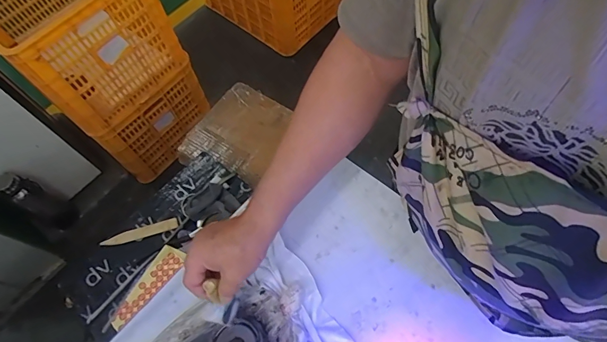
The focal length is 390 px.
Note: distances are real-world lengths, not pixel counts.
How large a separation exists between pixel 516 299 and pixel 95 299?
28.10 inches

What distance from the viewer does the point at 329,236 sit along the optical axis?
630 mm

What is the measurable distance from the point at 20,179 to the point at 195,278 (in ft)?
3.614

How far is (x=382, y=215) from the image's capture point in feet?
2.107

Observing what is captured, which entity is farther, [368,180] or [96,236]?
[96,236]

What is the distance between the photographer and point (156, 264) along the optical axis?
732 mm

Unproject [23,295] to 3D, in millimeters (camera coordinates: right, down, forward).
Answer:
(-1022, 454, 1426)

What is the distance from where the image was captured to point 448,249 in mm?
346

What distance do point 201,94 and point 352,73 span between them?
1279mm

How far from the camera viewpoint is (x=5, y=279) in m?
1.336

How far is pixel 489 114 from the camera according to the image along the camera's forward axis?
0.765ft

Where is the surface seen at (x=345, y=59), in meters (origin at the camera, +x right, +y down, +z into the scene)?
(0.045, -0.120, 0.422)

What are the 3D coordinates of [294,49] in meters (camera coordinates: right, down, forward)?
(-0.043, -0.593, 1.910)

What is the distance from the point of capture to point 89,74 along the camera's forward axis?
114.6 cm

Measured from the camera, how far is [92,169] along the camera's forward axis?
153.6 cm

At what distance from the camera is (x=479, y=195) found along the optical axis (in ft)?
0.884

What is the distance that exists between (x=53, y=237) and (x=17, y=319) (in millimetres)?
344

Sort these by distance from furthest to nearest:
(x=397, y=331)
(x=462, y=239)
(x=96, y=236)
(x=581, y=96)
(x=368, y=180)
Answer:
(x=96, y=236)
(x=368, y=180)
(x=397, y=331)
(x=462, y=239)
(x=581, y=96)

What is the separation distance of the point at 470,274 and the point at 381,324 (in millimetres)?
264

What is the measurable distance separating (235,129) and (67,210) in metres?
0.920

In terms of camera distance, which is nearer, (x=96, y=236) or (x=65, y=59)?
(x=65, y=59)

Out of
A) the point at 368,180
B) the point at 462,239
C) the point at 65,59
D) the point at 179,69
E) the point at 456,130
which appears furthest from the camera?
the point at 179,69

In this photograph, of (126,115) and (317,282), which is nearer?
(317,282)
